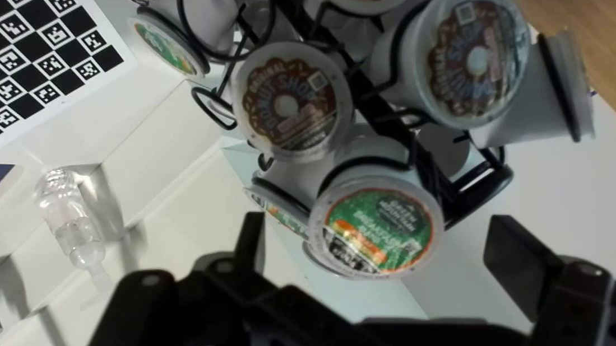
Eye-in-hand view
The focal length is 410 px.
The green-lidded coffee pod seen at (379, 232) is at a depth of 152 mm.
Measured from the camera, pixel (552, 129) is 171 mm away.
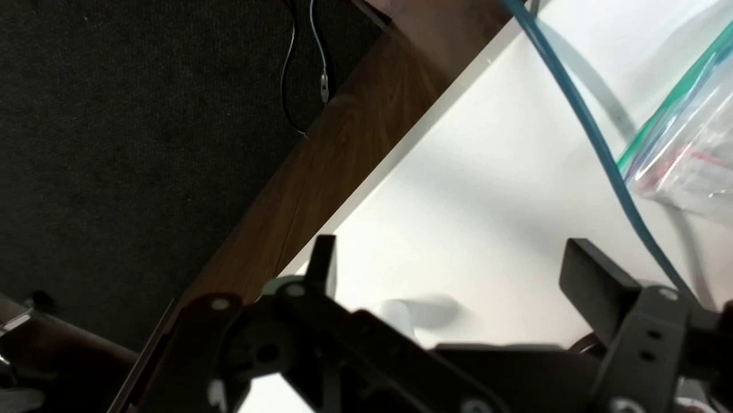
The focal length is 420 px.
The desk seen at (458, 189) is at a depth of 340 mm.
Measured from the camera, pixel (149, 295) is 1654 mm away.
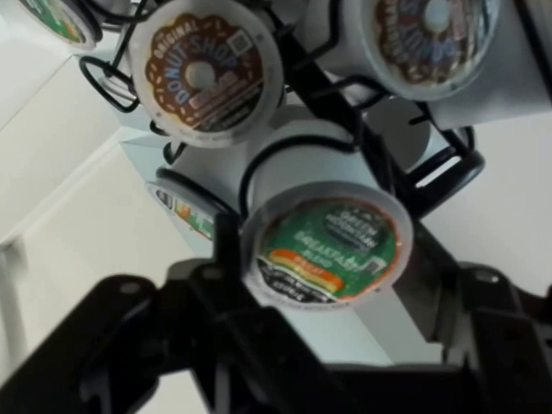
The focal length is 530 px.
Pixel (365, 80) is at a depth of 165 mm.
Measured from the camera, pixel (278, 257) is 146 mm away.
